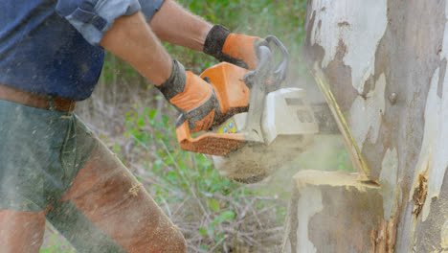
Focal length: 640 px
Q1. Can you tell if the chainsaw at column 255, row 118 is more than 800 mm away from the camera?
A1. yes

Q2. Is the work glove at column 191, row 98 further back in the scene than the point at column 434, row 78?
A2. yes

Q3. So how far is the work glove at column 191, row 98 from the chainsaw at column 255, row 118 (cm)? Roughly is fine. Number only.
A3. 19

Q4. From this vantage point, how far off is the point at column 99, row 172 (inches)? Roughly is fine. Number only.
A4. 70

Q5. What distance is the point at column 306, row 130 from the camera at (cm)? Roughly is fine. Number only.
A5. 172

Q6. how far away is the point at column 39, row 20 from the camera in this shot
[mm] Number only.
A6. 1565

